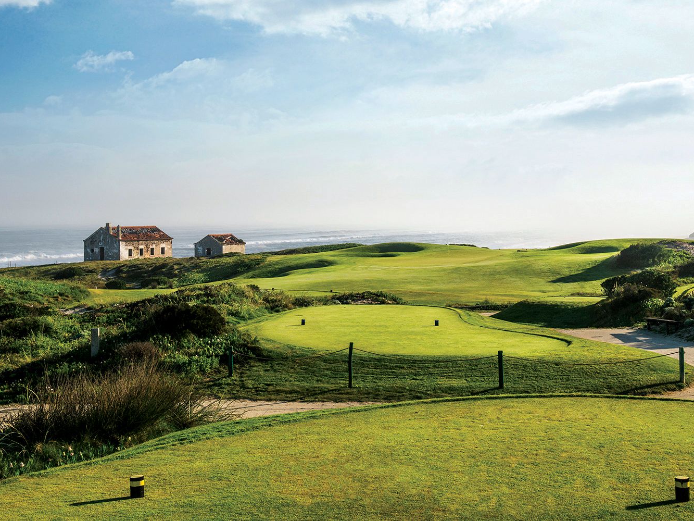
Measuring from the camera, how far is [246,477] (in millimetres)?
7083

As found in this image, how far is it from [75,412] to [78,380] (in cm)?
258

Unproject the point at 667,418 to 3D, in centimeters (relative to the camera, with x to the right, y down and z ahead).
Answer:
(520, 256, 943)

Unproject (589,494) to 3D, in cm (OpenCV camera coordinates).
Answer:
(252, 243, 610)

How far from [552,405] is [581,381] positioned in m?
3.25

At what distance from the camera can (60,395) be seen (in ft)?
33.4

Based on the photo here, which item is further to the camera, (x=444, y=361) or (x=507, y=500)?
(x=444, y=361)

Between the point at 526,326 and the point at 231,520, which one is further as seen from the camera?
the point at 526,326

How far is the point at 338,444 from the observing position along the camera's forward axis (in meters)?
8.47

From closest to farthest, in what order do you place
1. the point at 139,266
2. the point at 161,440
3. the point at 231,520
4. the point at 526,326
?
the point at 231,520 → the point at 161,440 → the point at 526,326 → the point at 139,266

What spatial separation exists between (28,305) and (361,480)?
2714 cm

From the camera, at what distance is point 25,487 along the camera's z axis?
7173 mm

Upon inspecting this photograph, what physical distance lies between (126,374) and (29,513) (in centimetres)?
483

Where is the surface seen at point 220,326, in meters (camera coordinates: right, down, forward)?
(-3.93, 2.09, 19.29)

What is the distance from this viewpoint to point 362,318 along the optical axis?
21709 mm

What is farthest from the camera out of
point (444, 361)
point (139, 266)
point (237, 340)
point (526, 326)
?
point (139, 266)

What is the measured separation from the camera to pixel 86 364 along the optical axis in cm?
1675

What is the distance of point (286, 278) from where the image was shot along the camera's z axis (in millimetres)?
46560

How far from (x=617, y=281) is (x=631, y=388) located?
20.6 meters

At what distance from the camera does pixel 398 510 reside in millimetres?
5911

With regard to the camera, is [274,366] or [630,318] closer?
[274,366]

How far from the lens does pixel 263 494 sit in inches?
255

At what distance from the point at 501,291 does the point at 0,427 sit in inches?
1222
